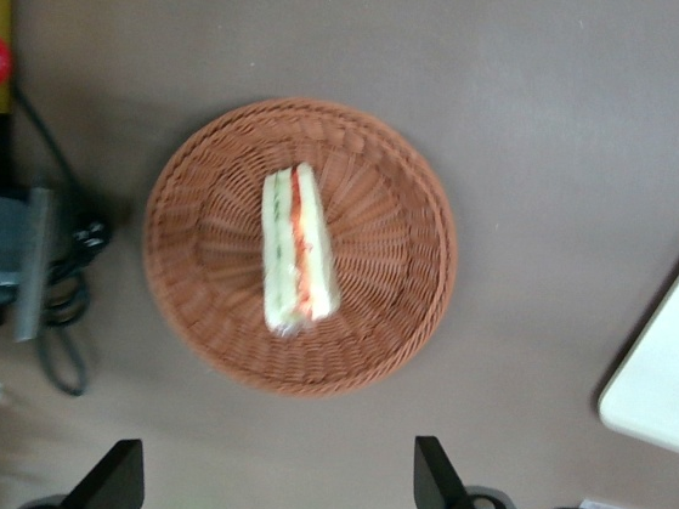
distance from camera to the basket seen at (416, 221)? 45.7 centimeters.
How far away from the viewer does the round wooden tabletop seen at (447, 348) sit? No round wooden tabletop in view.
